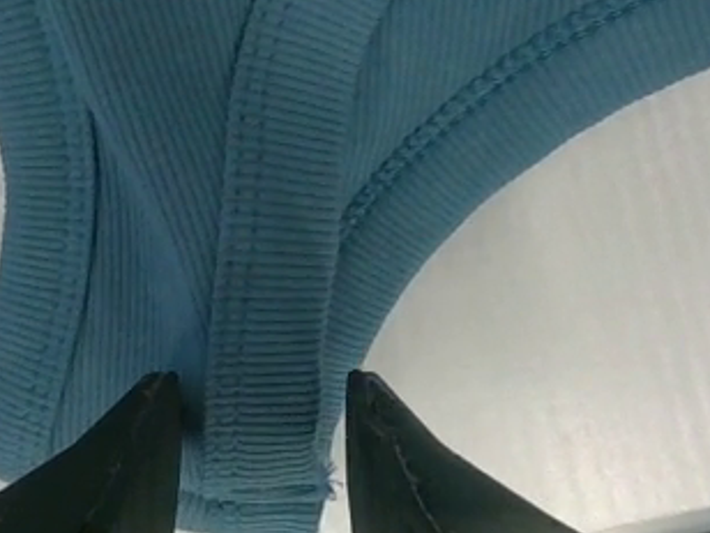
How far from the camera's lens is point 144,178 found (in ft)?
0.446

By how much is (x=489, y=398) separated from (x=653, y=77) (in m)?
0.069

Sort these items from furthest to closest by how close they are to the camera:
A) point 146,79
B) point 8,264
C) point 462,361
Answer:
point 462,361 → point 8,264 → point 146,79

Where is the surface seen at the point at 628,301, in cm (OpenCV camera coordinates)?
(4.9, 0.6, 16.9)

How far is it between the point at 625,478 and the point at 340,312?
0.238 feet

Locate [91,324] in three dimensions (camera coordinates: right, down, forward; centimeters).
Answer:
(-4.6, 1.0, 15.4)

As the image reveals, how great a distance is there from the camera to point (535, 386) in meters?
0.178

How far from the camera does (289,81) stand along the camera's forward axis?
0.135 m

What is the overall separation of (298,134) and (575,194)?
0.051 m

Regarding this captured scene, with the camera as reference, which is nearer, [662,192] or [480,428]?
[662,192]

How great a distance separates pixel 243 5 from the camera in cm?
13.2

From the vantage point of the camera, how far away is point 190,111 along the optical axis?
0.134 metres

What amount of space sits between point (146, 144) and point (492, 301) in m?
0.071

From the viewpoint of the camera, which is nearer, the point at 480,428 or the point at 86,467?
the point at 86,467

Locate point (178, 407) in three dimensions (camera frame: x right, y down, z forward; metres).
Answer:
(-0.028, 0.022, 0.138)

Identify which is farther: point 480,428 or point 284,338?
point 480,428

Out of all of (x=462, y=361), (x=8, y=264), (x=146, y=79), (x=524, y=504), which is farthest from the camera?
(x=462, y=361)

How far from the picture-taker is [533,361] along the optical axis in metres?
0.175

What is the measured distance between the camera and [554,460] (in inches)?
7.34

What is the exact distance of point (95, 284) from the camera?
0.498 ft

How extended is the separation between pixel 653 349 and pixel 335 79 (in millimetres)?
81

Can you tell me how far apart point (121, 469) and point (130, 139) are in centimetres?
5.6

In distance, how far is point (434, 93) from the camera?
5.75 inches
